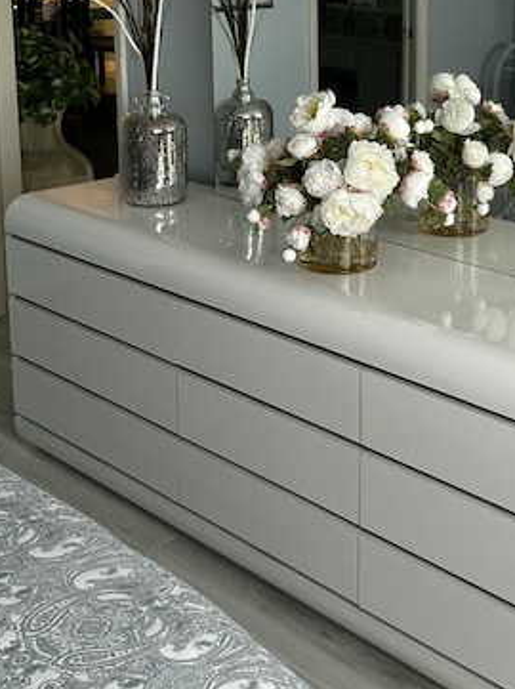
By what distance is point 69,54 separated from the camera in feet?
15.6

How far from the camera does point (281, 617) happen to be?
270cm

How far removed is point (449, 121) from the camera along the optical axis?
2.57 meters

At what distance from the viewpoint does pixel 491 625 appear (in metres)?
2.25

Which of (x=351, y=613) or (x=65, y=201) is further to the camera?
(x=65, y=201)

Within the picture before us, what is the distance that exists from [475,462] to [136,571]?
69 cm

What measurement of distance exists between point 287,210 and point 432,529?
719 mm

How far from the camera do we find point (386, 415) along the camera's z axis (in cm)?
232

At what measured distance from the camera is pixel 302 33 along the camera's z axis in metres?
2.95

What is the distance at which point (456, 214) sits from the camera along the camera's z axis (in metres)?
2.71

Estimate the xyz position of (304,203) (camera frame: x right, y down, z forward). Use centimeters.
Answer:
(10, -30, 252)

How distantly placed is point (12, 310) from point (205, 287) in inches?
36.7

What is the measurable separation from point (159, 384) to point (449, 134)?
0.92m

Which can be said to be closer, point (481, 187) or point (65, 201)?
point (481, 187)

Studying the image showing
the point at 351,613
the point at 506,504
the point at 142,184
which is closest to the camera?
the point at 506,504

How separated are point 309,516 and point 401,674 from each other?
36 cm

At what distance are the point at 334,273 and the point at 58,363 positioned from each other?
1.01 meters

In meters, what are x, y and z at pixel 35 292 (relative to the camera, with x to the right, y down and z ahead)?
(-0.59, -0.15, 3.29)

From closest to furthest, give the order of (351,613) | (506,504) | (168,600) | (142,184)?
(168,600) → (506,504) → (351,613) → (142,184)

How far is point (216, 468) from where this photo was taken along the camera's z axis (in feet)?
9.23

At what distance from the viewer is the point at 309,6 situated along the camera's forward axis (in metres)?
2.91

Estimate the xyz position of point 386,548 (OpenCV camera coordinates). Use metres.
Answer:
(0.26, 0.40, 2.43)
